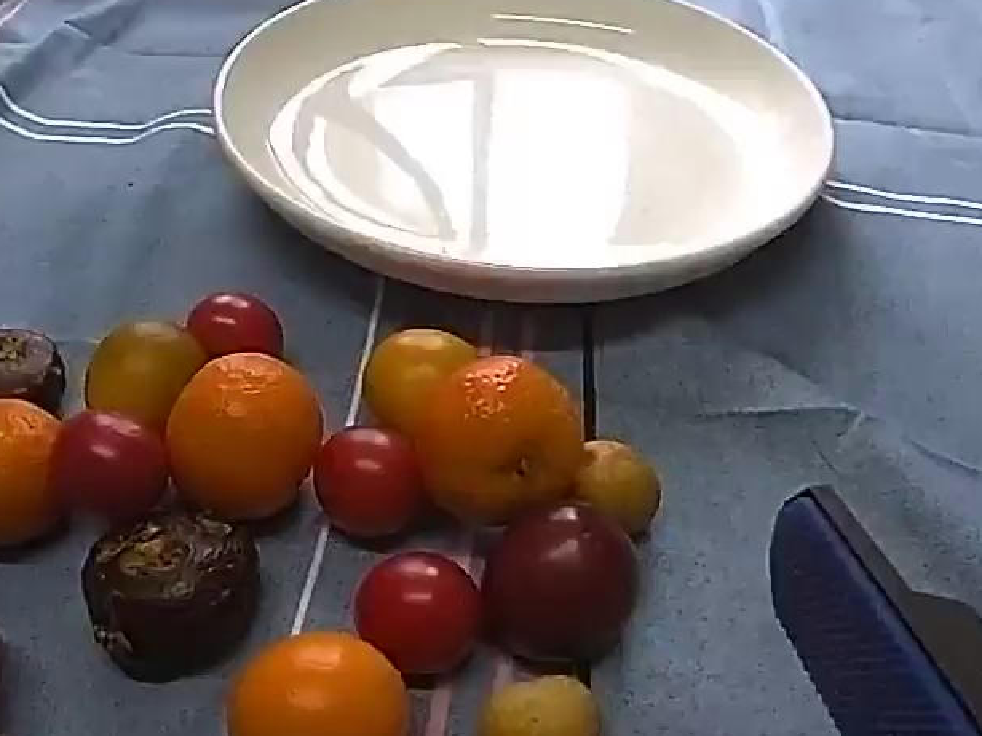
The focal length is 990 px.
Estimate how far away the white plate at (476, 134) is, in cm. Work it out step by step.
Real size ≈ 24.5 cm
Opposite edges: (216, 124), (830, 148)
Apparent size = √((830 - 216)² + (148 - 124)²) = 614 px
Distance from the camera = focal length · real size / apparent size = 990 · 24.5 / 614 = 39.5 cm
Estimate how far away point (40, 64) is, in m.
0.486
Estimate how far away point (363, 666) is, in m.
0.193
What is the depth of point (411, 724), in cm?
20.9
